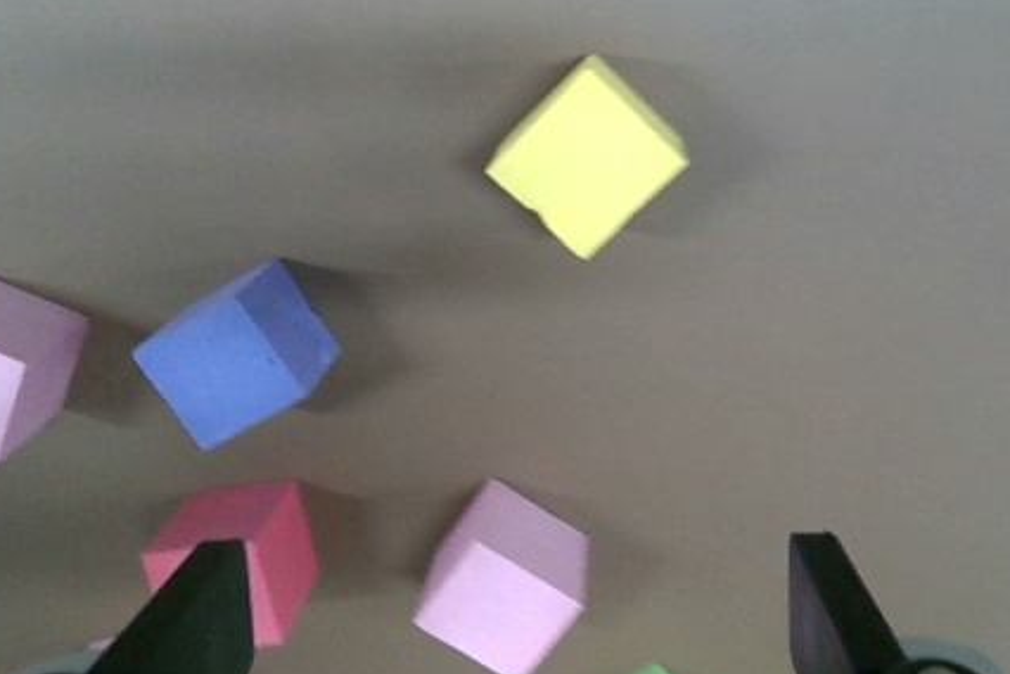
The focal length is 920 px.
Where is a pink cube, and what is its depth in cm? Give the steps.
Pixel: (261, 516)
Edge pixels: (178, 512), (315, 583)
Span in the image = sqrt((315 - 178)**2 + (583 - 512)**2) = 154 px
Real span ~ 8.2 cm
Depth = focal length * real span / span in the image = 920 * 8.2 / 154 = 49.0 cm
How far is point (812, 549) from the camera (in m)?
0.140
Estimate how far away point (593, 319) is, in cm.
46.4
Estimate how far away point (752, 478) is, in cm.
48.5
